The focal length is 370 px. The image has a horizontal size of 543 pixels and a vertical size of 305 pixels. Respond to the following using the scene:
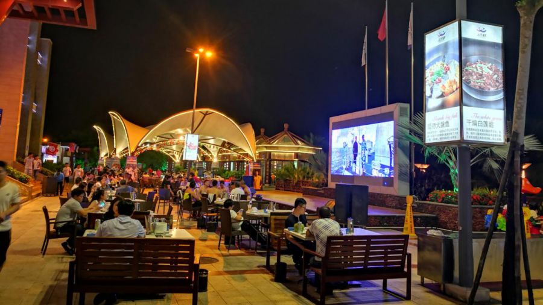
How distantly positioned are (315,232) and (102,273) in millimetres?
2496

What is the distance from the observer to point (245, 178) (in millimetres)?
25953

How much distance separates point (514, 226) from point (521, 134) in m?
1.01

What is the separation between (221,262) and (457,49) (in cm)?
487

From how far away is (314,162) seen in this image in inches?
1094

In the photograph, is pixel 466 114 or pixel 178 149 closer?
pixel 466 114

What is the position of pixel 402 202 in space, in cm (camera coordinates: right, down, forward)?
(474, 181, 1348)

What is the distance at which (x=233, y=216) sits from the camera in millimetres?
7508

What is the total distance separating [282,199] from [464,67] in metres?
14.1

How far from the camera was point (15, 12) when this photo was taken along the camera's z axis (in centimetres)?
912

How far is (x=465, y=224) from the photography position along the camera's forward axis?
4883 millimetres

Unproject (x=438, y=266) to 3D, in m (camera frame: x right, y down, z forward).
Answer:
(2.26, 1.53, 5.01)

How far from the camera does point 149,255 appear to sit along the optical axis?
12.1ft

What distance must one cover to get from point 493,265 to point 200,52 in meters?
16.3

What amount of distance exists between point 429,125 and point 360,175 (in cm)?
1067

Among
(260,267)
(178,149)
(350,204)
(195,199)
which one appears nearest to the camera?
(260,267)

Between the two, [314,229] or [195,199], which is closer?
[314,229]

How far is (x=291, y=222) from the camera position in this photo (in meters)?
6.01

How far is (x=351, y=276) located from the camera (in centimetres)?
441

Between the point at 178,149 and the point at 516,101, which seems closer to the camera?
the point at 516,101

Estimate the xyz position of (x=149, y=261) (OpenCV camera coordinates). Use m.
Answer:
(-1.21, 1.09, 3.71)

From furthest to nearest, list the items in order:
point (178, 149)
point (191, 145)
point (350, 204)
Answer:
point (178, 149), point (191, 145), point (350, 204)

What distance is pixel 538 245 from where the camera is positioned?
542 cm
